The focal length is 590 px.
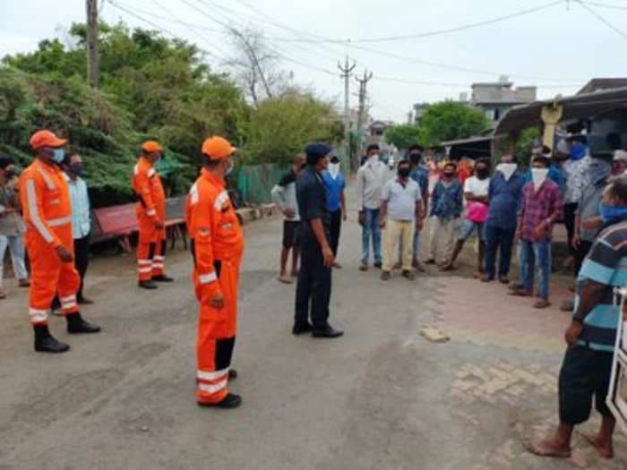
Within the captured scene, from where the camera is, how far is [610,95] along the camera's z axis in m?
7.79

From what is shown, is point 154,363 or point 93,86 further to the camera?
point 93,86

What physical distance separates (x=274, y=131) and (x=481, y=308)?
15.6 m

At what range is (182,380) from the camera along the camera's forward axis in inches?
183

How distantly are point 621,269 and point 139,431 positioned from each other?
3040mm

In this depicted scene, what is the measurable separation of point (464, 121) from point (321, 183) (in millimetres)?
49187

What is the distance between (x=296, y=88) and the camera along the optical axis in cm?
3045

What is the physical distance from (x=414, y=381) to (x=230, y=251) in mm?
1824

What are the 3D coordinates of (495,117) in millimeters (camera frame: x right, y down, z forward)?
(21280, -13699, 68812)

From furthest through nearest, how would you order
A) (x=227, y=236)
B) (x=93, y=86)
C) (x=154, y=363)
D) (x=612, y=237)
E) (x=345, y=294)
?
(x=93, y=86) → (x=345, y=294) → (x=154, y=363) → (x=227, y=236) → (x=612, y=237)

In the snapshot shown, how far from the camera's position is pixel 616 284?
127 inches

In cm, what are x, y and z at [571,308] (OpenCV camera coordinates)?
(293, 84, 671)

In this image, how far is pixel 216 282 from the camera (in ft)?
12.8

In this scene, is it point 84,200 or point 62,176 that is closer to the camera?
point 62,176

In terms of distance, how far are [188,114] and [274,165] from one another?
666cm

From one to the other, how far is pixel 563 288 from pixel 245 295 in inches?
166

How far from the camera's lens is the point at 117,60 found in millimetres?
19969

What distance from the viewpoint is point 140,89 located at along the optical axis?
49.0ft

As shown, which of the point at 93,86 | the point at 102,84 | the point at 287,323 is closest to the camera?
the point at 287,323

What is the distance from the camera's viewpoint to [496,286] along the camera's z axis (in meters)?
7.98

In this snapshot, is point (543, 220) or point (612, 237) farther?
point (543, 220)

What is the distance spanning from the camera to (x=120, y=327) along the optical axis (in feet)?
19.9

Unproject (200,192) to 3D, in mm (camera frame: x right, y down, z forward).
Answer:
(-760, -282, 3951)
